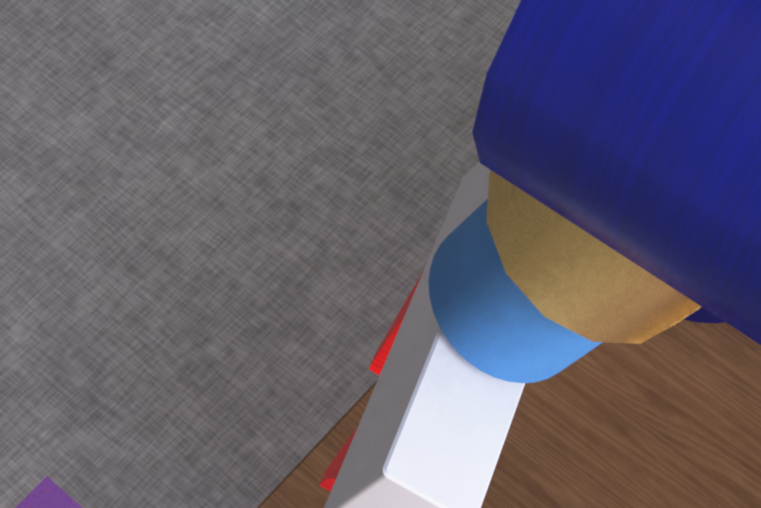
Input: So how far is pixel column 411, row 482 from pixel column 208, row 469? (Unit: m)
Output: around 1.41 m
Input: Now determine: pixel column 411, row 482 or pixel column 338, row 63, which is farther from the camera?
Output: pixel column 338, row 63
Input: What is the distance between the camera and pixel column 580, row 230? (Unit: m)
Output: around 0.41 m
Input: Which one is farther, camera-wise: pixel column 143, row 110 or pixel column 755, row 422?
Output: pixel column 143, row 110
